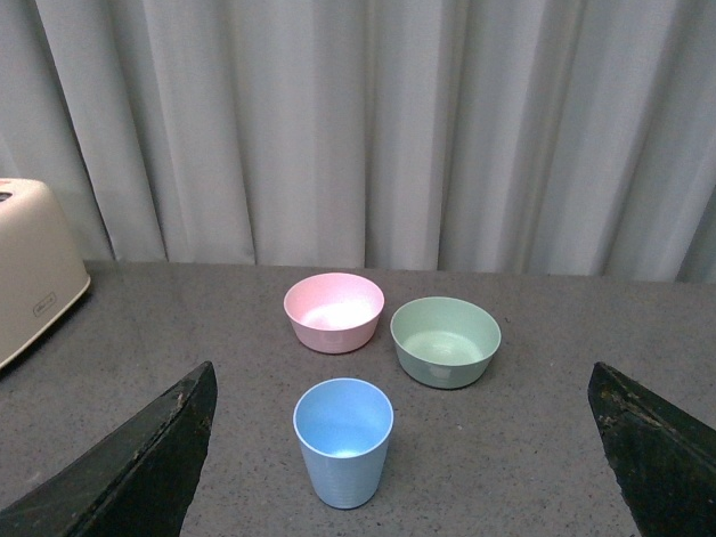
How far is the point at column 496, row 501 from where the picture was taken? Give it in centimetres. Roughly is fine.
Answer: 37 centimetres.
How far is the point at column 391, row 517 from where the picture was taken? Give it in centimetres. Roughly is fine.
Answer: 36 centimetres.
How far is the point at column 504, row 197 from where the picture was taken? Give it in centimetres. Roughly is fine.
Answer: 65 centimetres.
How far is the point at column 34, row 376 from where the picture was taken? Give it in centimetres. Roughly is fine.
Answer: 50 centimetres.
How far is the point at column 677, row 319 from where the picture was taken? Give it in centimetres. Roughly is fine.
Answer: 59 centimetres.
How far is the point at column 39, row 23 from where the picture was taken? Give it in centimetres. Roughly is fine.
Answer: 56 centimetres.
